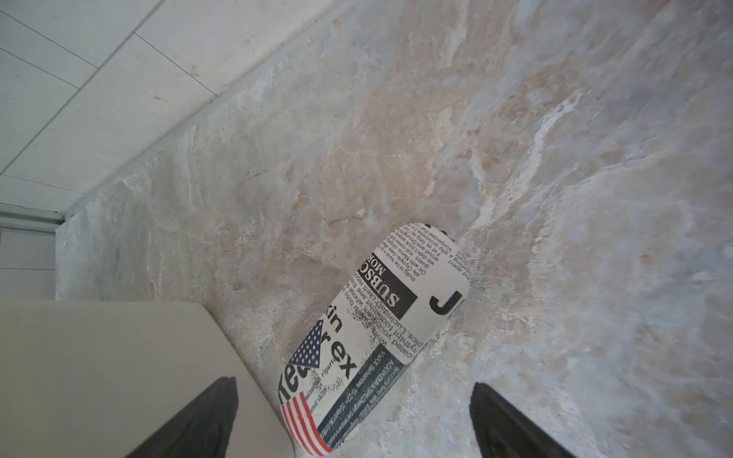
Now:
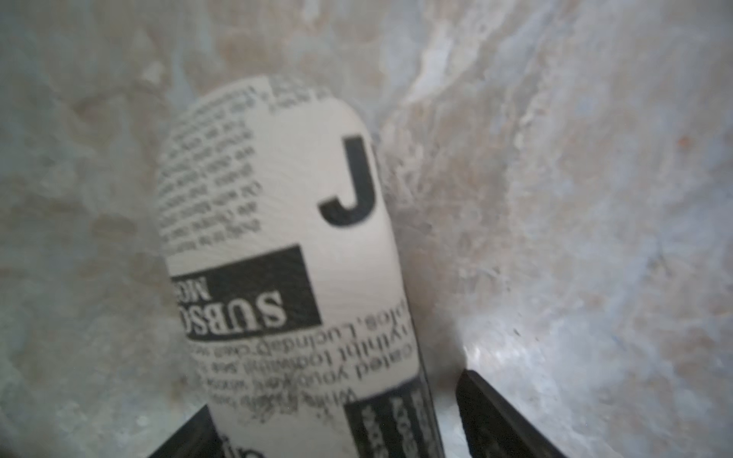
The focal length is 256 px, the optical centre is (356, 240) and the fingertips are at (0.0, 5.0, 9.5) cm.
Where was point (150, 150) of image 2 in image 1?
[353, 241]
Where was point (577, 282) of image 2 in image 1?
[584, 334]
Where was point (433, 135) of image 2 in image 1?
[485, 243]
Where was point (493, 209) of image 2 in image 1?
[521, 283]
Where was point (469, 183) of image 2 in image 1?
[506, 268]
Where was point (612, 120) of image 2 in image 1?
[592, 243]
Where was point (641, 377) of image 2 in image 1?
[651, 416]
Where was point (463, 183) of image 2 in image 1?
[503, 268]
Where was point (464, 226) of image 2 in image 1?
[504, 291]
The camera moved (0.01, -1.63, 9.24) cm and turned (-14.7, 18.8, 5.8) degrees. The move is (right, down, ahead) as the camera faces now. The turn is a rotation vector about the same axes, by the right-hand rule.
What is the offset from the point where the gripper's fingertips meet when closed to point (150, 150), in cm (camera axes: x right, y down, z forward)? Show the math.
In image 1: (353, 241)
Lens distortion: small
Without the rotation = (353, 241) rotated by (14.7, -18.8, -5.8) degrees = (260, 176)
Shift in x = 260 − 150 = 110 px
Pixels from centre = 260 − 356 = -96 px
Depth = (focal length × move right − pixels from centre × move ahead) ÷ shift = (256 × 0.01 − (-96) × 9.24) ÷ 110 = (2.56 − (-887.04)) ÷ 110 = 889.6 ÷ 110 = 8.1 cm
Right of the camera = (x − centre x) × depth ÷ focal length = (150 − 356) × 8.1 ÷ 256 = -6.5 cm
Down from the camera = (y − centre y) × depth ÷ focal length = (150 − 240) × 8.1 ÷ 256 = -2.8 cm
From the fingertips = (right, down, depth) − fingertips = (-6.5, -2.8, 8.1) − (0.0, 5.0, 9.5) = (-6.5, -7.8, -1.4) cm
Would the fingertips close on that exact spot? no
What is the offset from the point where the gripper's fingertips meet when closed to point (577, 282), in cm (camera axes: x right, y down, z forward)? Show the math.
In image 1: (584, 334)
Lens distortion: small
Without the rotation = (584, 334) rotated by (14.7, -18.8, -5.8) degrees = (461, 239)
Shift in x = 461 − 577 = -116 px
Pixels from centre = 461 − 356 = 105 px
Depth = (focal length × move right − pixels from centre × move ahead) ÷ shift = (256 × 0.01 − 105 × 9.24) ÷ (-116) = (2.56 − 970.2) ÷ (-116) = -967.64 ÷ (-116) = 8.3 cm
Right of the camera = (x − centre x) × depth ÷ focal length = (577 − 356) × 8.3 ÷ 256 = 7.2 cm
Down from the camera = (y − centre y) × depth ÷ focal length = (282 − 240) × 8.3 ÷ 256 = 1.4 cm
From the fingertips = (right, down, depth) − fingertips = (7.2, 1.4, 8.3) − (0.0, 5.0, 9.5) = (7.2, -3.6, -1.2) cm
Would the fingertips close on that exact spot? no
